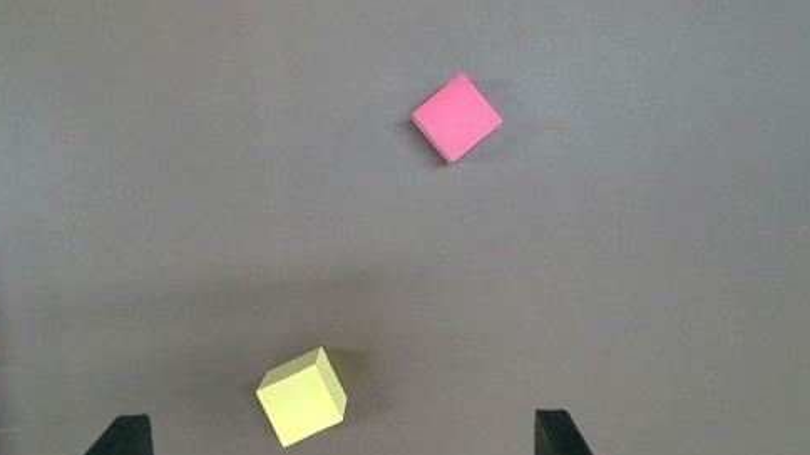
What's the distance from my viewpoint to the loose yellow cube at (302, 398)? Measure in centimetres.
60.0cm
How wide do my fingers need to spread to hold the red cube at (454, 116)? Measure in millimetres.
64mm
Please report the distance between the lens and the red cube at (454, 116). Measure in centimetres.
59.1cm
